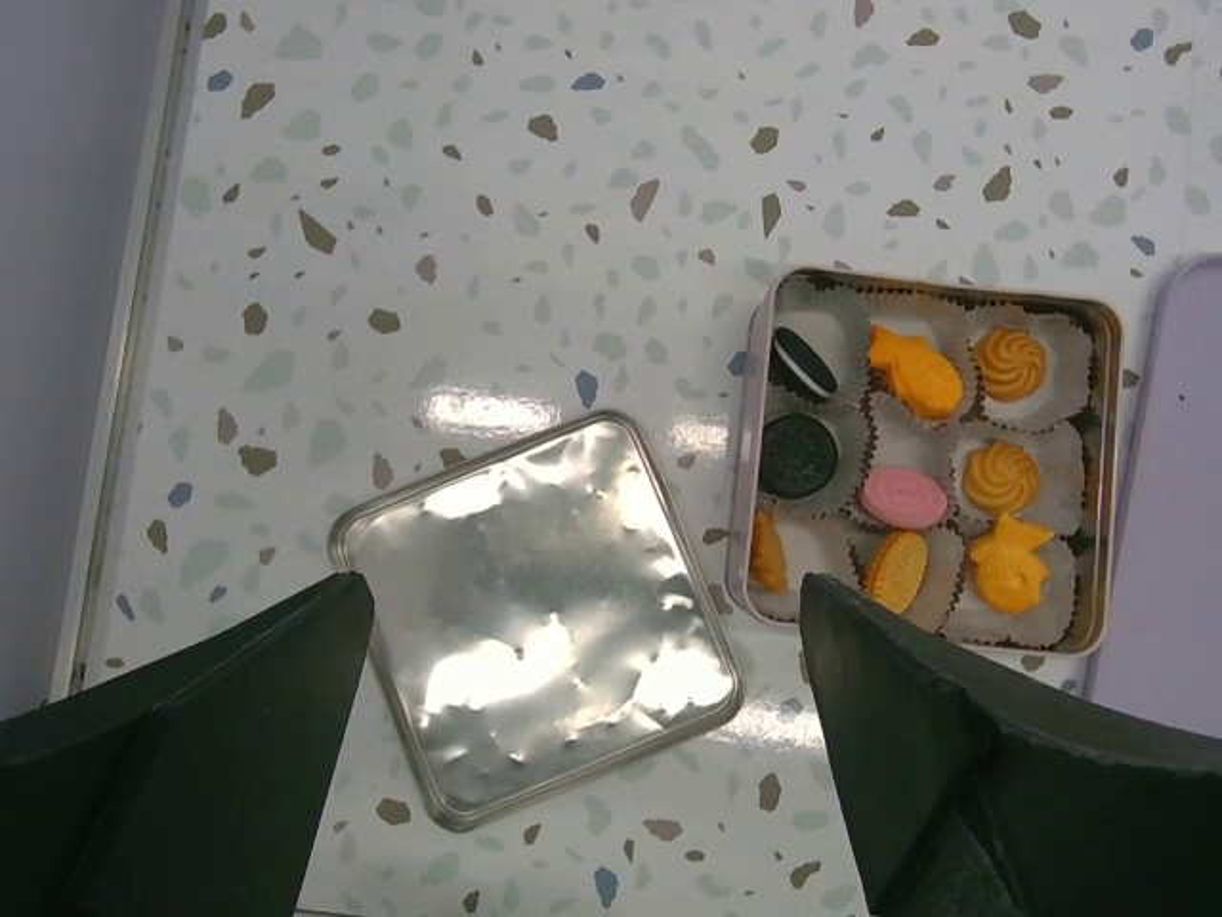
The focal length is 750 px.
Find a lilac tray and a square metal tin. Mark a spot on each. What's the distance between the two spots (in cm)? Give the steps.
Lilac tray: at (1159, 663), depth ≈ 41.1 cm
Square metal tin: at (548, 640), depth ≈ 41.3 cm
Difference across the image ≈ 34.1 cm
Depth difference = 41.3 - 41.1 = 0.2 cm
Straight-line distance = sqrt(difference across the image^2 + depth difference^2) = sqrt(34.1^2 + 0.2^2) = 34.1 cm
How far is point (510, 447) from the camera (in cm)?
42.1
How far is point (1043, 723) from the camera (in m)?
0.07
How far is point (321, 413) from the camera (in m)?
0.42
